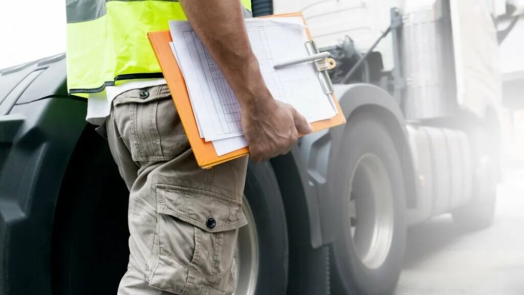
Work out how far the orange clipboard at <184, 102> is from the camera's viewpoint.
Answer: Around 1.37 m
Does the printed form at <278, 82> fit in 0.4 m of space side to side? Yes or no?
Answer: Yes
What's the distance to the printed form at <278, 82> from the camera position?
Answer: Around 1.50 m
